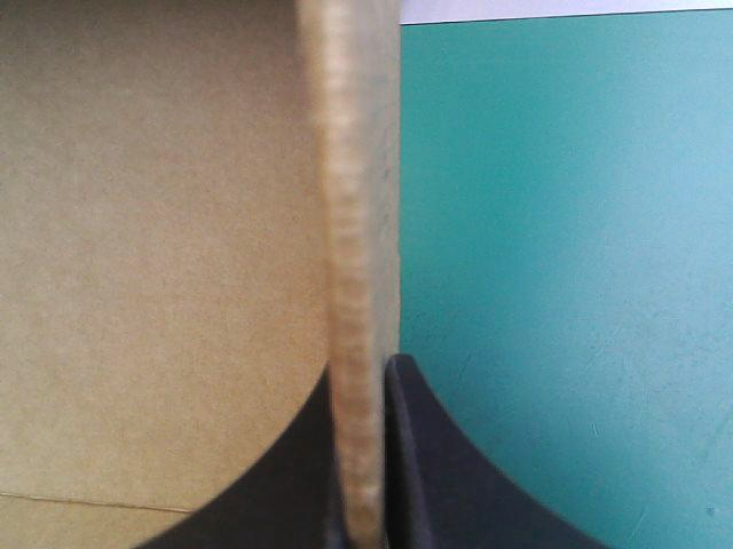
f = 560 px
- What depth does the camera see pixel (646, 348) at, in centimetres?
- 39cm
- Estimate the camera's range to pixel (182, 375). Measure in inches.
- 7in
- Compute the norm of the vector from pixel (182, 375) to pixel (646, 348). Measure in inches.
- 13in
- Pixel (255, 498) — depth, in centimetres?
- 7cm
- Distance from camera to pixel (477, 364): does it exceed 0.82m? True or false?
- false
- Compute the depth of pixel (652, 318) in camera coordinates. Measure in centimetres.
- 39cm
